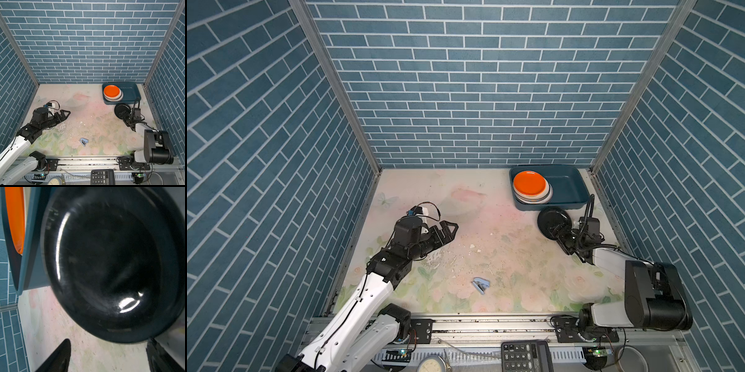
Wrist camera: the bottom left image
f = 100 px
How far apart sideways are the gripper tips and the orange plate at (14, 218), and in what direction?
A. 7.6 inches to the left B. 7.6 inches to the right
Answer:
A. 7.6 inches to the left
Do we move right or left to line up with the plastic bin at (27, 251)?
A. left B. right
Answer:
A. left
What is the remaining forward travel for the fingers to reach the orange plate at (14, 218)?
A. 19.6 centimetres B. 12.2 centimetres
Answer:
A. 19.6 centimetres
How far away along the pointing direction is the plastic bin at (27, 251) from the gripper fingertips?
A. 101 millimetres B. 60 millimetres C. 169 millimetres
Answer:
B. 60 millimetres
